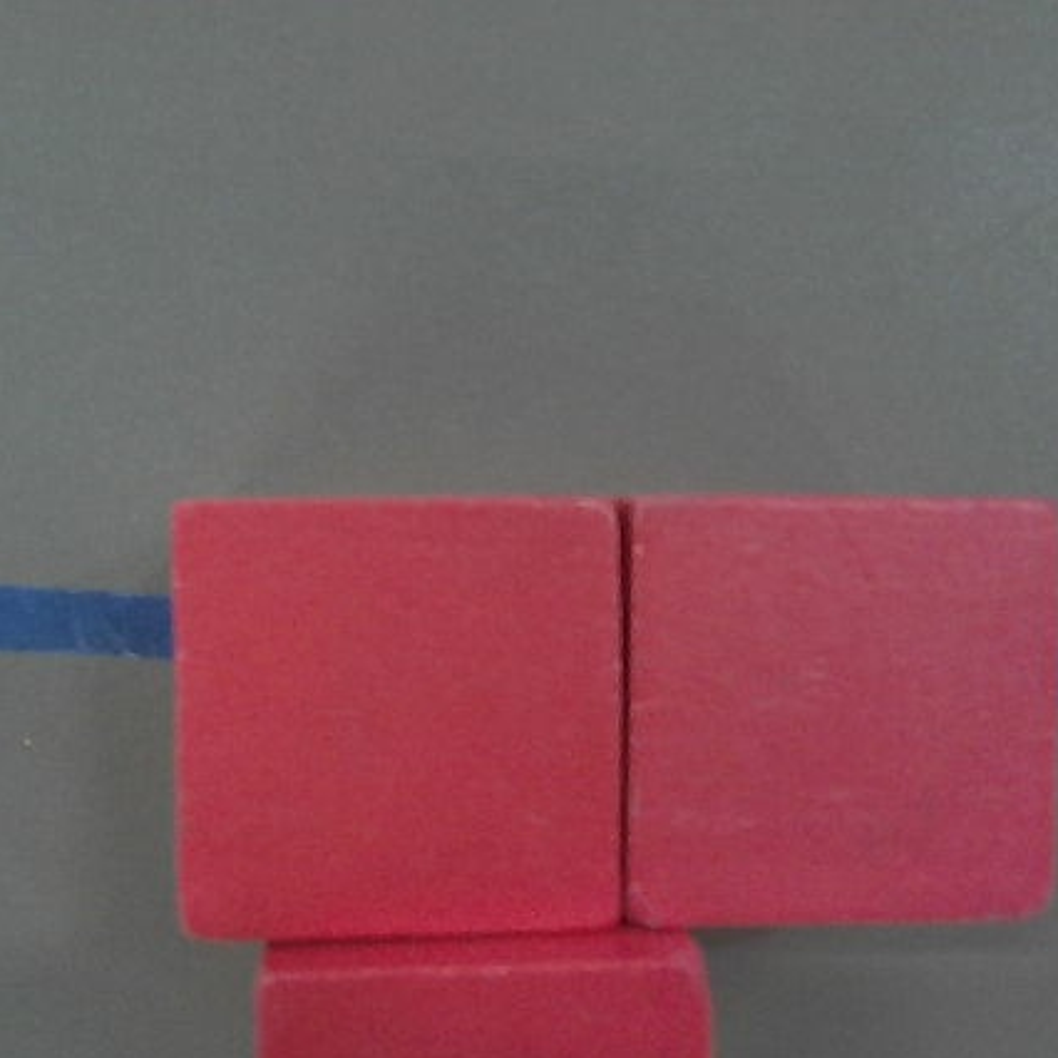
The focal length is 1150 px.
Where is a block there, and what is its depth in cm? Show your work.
Position in the image: (848, 656)
Opposite edges: (631, 710), (1055, 715)
Span in pixels = √((1055 - 631)² + (715 - 710)²) = 424 px
Physical span ≈ 5.1 cm
Distance from the camera = focal length × physical span / span in pixels = 1150 × 5.1 / 424 = 13.8 cm
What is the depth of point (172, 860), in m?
0.179
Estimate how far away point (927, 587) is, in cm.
13.4
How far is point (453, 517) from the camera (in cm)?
13.1
